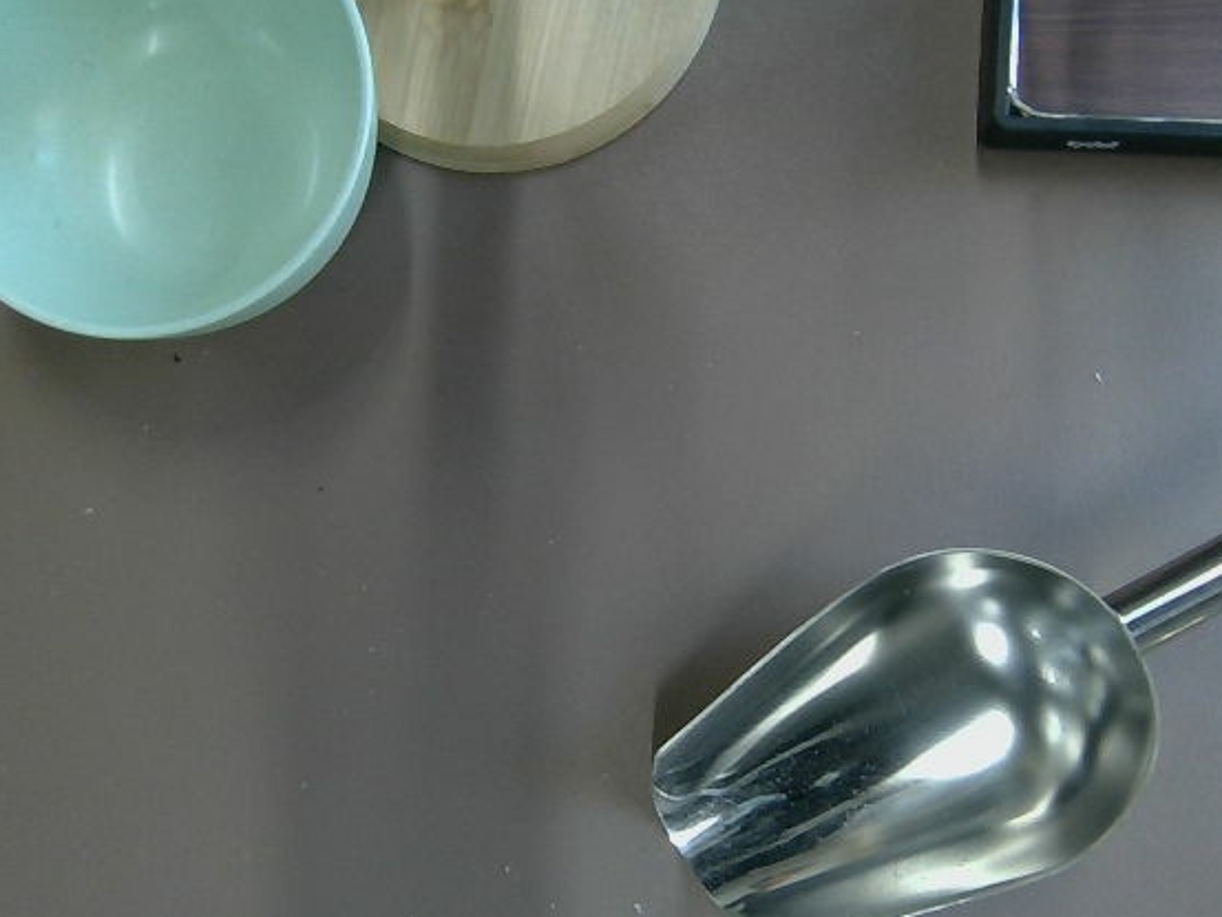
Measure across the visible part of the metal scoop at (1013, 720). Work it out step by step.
Physical size ≈ 9.3 cm
Opposite edges: (957, 551), (1061, 864)
Apparent size = √((1061 - 957)² + (864 - 551)²) = 330 px
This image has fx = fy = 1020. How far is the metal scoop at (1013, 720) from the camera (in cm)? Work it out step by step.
Distance = focal length × physical size / apparent size = 1020 × 9.3 / 330 = 28.7 cm
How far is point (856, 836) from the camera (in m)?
0.307
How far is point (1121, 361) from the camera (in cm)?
32.8
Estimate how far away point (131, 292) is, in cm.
31.9
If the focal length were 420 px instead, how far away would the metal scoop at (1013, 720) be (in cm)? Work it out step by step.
Distance = focal length × physical size / apparent size = 420 × 9.3 / 330 = 11.8 cm
